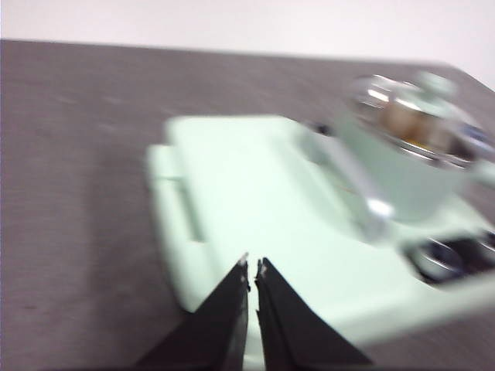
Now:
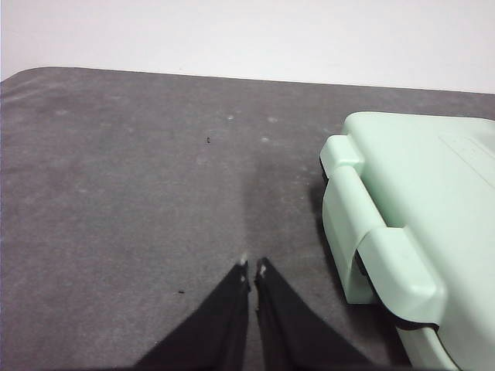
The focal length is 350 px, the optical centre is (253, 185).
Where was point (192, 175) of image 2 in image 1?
[28, 180]
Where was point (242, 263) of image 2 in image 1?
on the gripper
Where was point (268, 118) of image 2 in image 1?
[106, 98]
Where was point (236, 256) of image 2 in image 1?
[79, 264]
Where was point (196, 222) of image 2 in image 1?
[37, 235]
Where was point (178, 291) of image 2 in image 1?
[26, 308]
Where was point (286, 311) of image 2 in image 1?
on the gripper
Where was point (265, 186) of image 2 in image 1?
[106, 184]
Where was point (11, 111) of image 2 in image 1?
out of view
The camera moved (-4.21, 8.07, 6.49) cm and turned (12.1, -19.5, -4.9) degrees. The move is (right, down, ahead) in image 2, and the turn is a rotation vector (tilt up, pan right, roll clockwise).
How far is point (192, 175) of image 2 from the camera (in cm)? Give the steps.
Match in image 1: (28, 180)
Lens distortion: small
Corrected for the turn = (28, 180) rotated by (-12.1, 19.5, 4.9) degrees = (167, 239)
Disparity in y = 239 - 175 = 64 px
Pixels from centre = 239 - 185 = 54 px
Depth = (focal length * move down - pixels from centre * move ahead) / disparity = (350 * 8.07 - 54 * 6.49) / 64 = (2824.5 - 350.46) / 64 = 2474.04 / 64 = 38.7 cm
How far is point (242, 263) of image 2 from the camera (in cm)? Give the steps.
Match in image 1: it moves with the camera, so can't triangulate
Depth: about 28.0 cm
